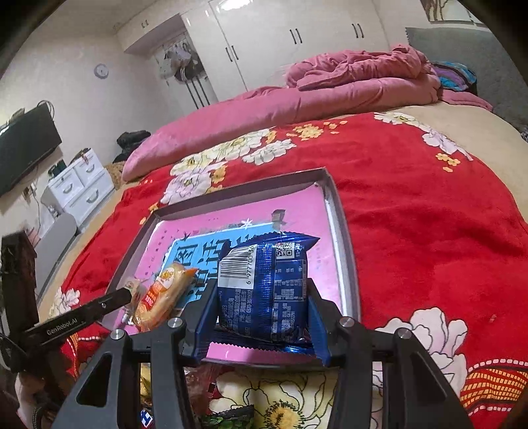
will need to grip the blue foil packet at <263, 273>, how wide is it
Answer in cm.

The blue foil packet at <263, 273>: about 4.7 centimetres.

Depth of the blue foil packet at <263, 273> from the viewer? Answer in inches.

4.0 inches from the camera.

